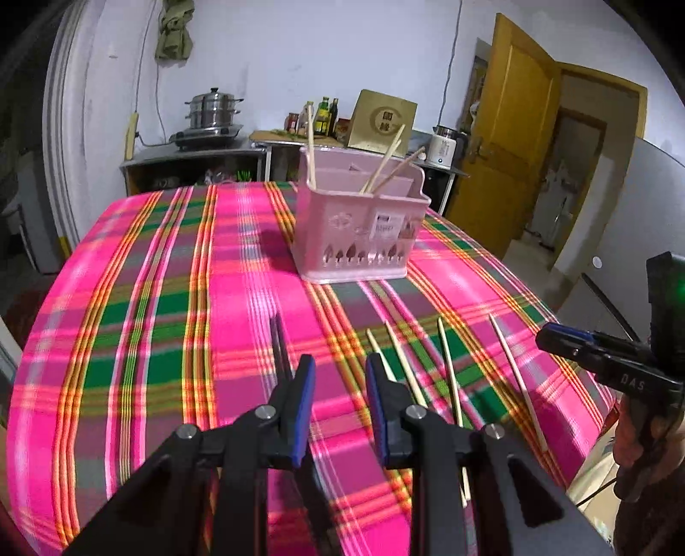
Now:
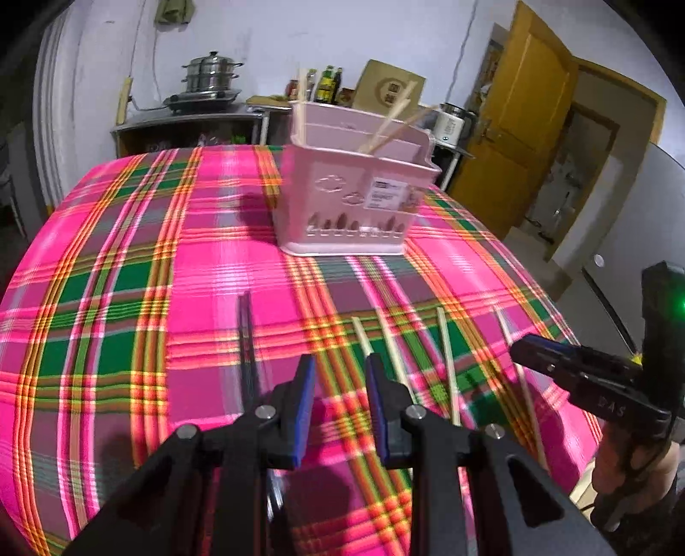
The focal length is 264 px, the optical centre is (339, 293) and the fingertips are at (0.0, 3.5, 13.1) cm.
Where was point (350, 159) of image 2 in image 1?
[356, 199]
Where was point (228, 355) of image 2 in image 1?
[267, 366]
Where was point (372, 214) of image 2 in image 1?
[377, 243]
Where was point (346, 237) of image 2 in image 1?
[357, 264]
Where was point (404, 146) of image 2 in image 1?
[400, 182]
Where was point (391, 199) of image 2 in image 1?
[392, 230]
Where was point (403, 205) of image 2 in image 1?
[402, 234]
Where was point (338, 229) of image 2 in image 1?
[349, 257]
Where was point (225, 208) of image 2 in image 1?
[247, 242]
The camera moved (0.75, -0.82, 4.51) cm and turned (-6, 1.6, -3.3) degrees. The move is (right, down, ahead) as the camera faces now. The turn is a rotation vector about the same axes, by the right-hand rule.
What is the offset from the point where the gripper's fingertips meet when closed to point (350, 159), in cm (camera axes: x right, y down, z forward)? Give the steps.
Same point in image 1: (356, 199)
Lens distortion: small
With the camera's turn undone = (356, 199) rotated by (6, -1.6, 3.3) degrees = (356, 168)
Disparity in y = 168 - 159 = 9 px, too small to triangulate
Depth by eye ~ 19.8 cm
Right of the camera ~ 1.0 cm
Down from the camera ~ -11.1 cm
Offset = (right, down, depth) - fingertips = (1.0, -11.1, 19.8) - (0.0, 3.5, 13.1) = (1.0, -14.6, 6.7) cm
Is that point where the fingertips would close? no
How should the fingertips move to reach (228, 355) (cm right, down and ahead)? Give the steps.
Same point in image 1: (267, 366)
Lens distortion: too large to triangulate
Depth by eye ~ 16.7 cm
Right of the camera ~ -7.6 cm
Down from the camera ~ 4.3 cm
Offset = (right, down, depth) - fingertips = (-7.6, 4.3, 16.7) - (0.0, 3.5, 13.1) = (-7.6, 0.8, 3.6) cm
Is that point where the fingertips would close? no
